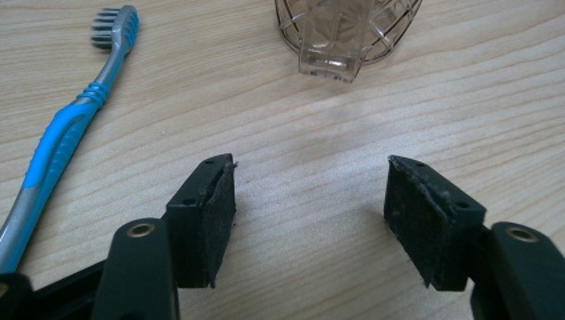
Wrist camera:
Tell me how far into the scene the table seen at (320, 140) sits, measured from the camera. About 12.3 cm
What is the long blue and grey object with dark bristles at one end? A toothbrush
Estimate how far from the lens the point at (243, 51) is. About 14.9 cm
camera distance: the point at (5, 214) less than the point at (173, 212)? Nope
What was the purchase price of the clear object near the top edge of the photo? The price of the clear object cannot be determined from the photo.
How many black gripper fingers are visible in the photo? Two
